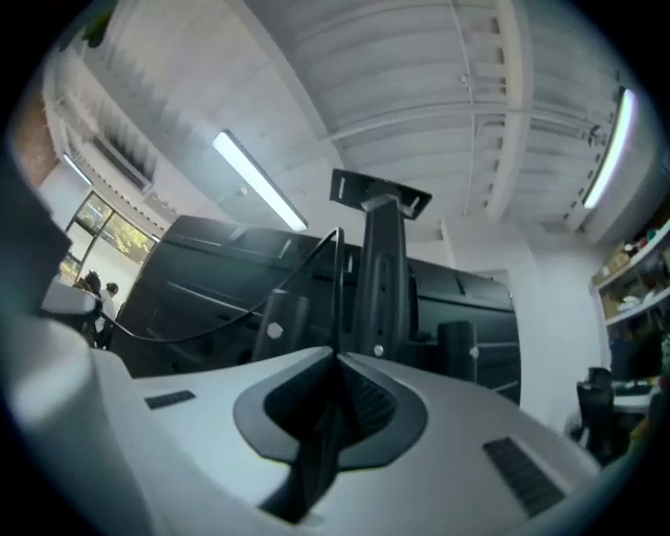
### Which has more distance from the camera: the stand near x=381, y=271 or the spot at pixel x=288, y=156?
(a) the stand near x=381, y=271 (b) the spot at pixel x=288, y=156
(b)

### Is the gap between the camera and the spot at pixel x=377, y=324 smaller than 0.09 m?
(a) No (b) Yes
(a)

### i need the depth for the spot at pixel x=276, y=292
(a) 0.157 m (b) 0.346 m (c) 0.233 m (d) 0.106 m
(a)

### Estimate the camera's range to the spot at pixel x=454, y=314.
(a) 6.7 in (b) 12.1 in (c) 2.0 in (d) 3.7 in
(b)

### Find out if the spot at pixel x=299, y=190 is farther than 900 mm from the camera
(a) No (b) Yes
(b)

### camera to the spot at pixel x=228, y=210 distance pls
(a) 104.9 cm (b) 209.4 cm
(b)

